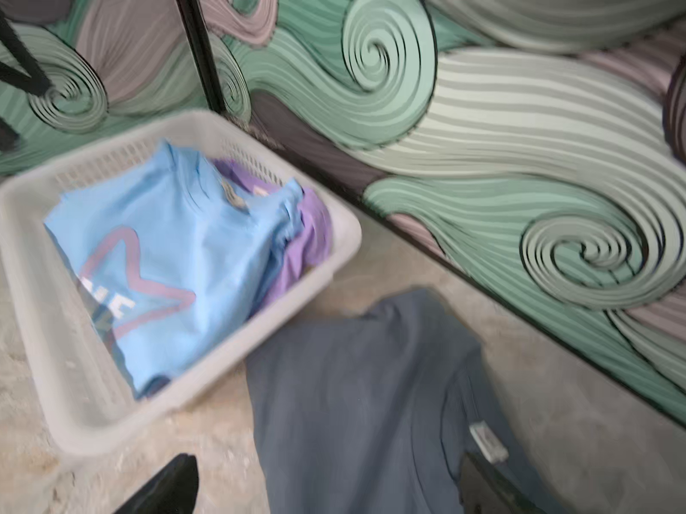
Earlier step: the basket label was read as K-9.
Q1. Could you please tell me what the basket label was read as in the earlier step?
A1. The basket label was read as K-9.

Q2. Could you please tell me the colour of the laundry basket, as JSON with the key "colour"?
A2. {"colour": "white"}

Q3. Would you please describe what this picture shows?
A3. Folded clothes sit in a plastic basket next to another garment lying on a stone-like surface, with a swirl-patterned backdrop behind them.

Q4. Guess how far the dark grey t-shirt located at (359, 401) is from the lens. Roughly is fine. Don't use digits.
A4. ten inches

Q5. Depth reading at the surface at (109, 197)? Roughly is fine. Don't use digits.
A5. twelve inches

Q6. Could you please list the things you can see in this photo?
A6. There is a basket, some folded clothes, a grey garment, a swirl-patterned backdrop and dark gripper tips.

